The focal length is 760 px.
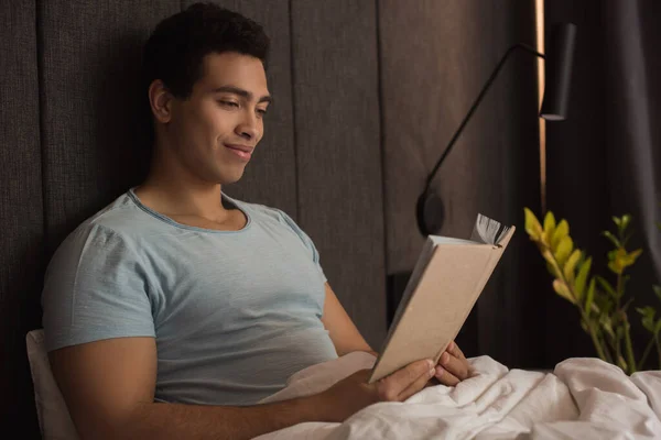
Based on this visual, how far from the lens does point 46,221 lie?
129 cm

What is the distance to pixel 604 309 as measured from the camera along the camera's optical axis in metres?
2.40

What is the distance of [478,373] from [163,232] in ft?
1.91

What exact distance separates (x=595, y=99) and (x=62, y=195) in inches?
77.1

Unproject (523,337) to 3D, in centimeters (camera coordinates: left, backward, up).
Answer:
(-72, -281, -43)

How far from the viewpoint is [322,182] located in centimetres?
190

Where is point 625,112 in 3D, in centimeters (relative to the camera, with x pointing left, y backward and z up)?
(-97, -250, 35)

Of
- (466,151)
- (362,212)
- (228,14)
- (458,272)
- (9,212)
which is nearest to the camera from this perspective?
(458,272)

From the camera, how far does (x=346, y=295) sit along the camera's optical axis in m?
1.95

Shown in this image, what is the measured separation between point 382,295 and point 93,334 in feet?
3.46

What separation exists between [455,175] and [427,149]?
18 cm

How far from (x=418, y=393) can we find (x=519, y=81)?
1.95 meters

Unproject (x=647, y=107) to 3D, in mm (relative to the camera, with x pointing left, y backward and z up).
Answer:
(-1057, -2529, 377)

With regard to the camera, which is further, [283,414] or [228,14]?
[228,14]

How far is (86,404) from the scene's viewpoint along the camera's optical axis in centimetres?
111

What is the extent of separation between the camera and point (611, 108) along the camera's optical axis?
254 cm

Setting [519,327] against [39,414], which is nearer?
[39,414]

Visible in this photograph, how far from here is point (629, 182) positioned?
8.24ft

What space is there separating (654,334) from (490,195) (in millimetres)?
688

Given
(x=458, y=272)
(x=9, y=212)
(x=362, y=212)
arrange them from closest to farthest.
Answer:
1. (x=458, y=272)
2. (x=9, y=212)
3. (x=362, y=212)

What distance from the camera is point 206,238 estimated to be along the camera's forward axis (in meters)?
1.35

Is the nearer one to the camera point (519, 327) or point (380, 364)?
point (380, 364)

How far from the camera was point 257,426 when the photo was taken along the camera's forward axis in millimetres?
1147
